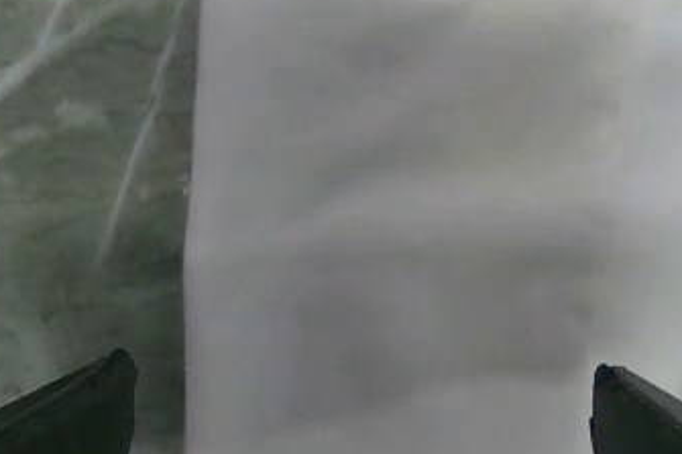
is the gripper right of the white cloth at (524, 35)
no
depth of the white cloth at (524, 35)
Answer in centimetres. Just the number.
17.1
